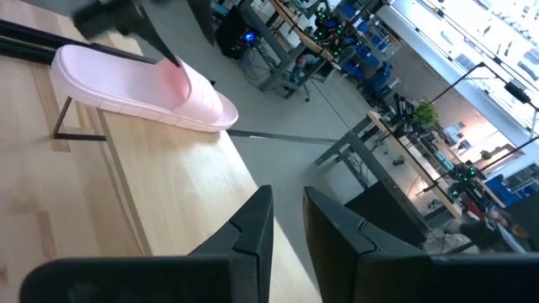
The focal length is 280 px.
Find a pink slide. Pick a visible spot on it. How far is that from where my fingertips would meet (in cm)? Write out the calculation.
Where the fingertips would meet: at (294, 196), depth ≈ 10.9 cm
Pink slide: at (138, 88), depth ≈ 34.5 cm
Ahead = object depth − fingertip depth = 34.5 − 10.9 = 23.6 cm
Right of the fingertips ≈ -17.4 cm
Down from the fingertips ≈ -9.5 cm
Total distance = √(ahead² + right² + down²) = √(23.6² + (-17.4)² + (-9.5)²) = 30.8 cm
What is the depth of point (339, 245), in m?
0.07
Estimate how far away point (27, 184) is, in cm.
35.4
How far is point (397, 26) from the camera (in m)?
4.50
